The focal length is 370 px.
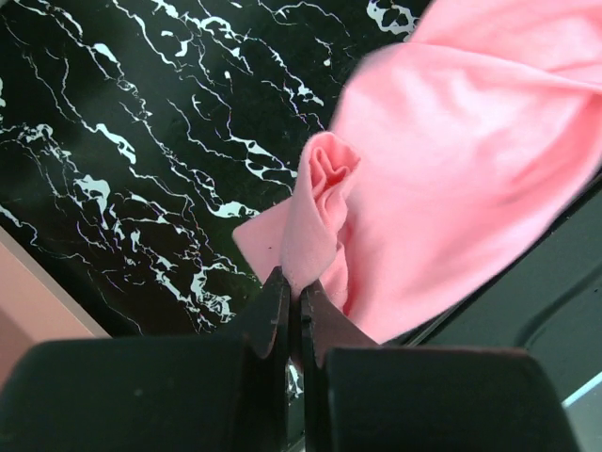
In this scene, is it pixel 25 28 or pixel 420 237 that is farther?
pixel 25 28

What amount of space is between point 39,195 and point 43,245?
52mm

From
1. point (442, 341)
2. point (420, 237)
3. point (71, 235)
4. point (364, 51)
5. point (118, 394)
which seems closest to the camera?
point (118, 394)

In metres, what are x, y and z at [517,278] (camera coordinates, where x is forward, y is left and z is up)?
(0.318, -0.188, -0.043)

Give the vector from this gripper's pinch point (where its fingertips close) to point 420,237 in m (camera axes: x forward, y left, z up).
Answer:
(0.073, -0.074, 0.014)

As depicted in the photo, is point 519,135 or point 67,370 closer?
point 67,370

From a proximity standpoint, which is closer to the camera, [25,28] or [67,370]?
[67,370]

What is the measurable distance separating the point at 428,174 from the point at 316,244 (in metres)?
0.153

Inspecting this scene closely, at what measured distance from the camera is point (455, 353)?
3.3 cm

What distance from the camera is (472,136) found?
24.3 centimetres

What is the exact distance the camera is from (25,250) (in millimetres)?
384

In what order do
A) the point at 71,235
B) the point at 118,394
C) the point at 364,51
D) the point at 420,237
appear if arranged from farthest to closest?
the point at 71,235
the point at 364,51
the point at 420,237
the point at 118,394

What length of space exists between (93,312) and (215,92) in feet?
0.851

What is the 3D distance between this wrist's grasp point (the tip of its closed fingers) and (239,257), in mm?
211

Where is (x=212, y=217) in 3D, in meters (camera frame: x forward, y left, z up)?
(0.350, 0.086, 0.012)

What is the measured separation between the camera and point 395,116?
24.3 centimetres

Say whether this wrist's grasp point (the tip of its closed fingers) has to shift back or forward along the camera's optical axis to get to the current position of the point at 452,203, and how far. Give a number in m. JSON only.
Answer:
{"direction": "forward", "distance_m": 0.088}

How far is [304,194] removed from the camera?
0.121m

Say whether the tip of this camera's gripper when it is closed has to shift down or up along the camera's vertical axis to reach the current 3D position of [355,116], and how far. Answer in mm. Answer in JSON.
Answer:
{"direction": "up", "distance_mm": 96}

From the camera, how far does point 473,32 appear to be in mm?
243

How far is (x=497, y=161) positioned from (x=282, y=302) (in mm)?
209

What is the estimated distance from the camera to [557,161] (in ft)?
0.789

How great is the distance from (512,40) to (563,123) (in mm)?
65

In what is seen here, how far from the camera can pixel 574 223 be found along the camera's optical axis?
1.001ft

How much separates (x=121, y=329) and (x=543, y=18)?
44.9 centimetres

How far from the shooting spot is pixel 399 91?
0.794ft

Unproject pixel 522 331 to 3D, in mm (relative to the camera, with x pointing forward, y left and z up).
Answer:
(322, -195, -91)
